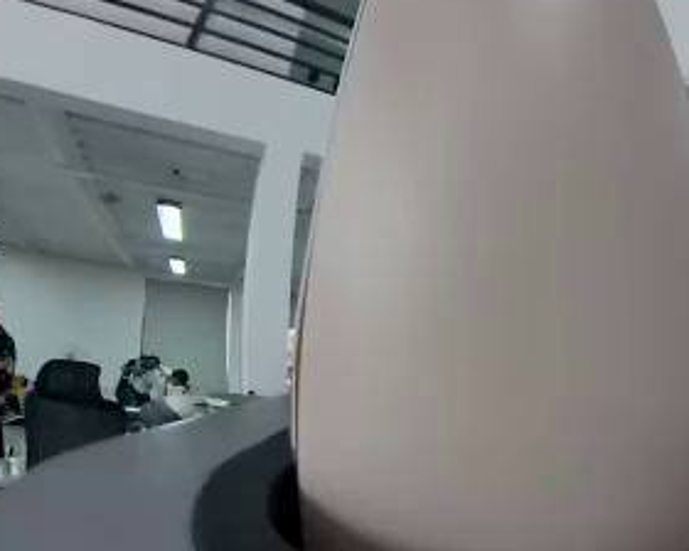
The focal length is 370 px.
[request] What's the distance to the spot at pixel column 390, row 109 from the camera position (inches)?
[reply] About 2.7 in.
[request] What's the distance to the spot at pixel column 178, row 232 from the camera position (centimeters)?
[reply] It's about 408.1 cm away.
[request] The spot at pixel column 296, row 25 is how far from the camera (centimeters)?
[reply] Around 258.6 cm.
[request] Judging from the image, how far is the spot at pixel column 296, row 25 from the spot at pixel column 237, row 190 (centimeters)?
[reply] It comes to 145.9 cm.
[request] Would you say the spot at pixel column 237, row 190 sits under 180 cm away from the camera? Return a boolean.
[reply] False
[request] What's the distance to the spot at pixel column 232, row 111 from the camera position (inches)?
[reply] Around 84.4 in.
